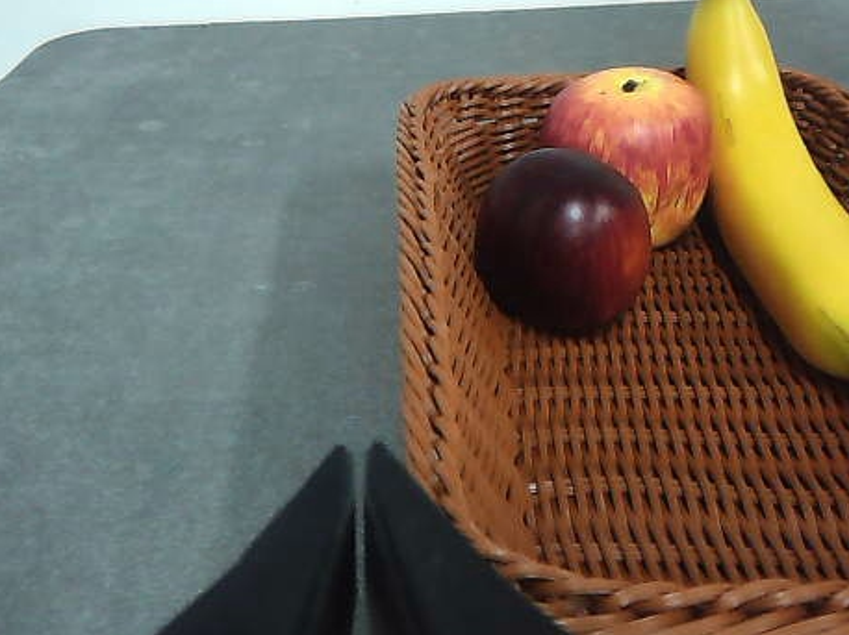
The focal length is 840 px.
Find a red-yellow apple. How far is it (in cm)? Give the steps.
Location: (638, 137)
Endpoints: (578, 77), (704, 195)
Apparent size = sqrt((704 - 578)^2 + (195 - 77)^2) = 173 px
True size: about 7.0 cm
Distance = focal length * true size / apparent size = 840 * 7.0 / 173 = 34.0 cm
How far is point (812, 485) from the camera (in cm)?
25.4
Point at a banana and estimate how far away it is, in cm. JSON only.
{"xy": [786, 202], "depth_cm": 31.5}
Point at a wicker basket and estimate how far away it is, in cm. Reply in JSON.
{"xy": [468, 435], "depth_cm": 21.8}
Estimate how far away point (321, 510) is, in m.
0.100
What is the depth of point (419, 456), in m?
0.202
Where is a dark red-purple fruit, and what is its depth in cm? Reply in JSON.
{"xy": [564, 239], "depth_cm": 28.9}
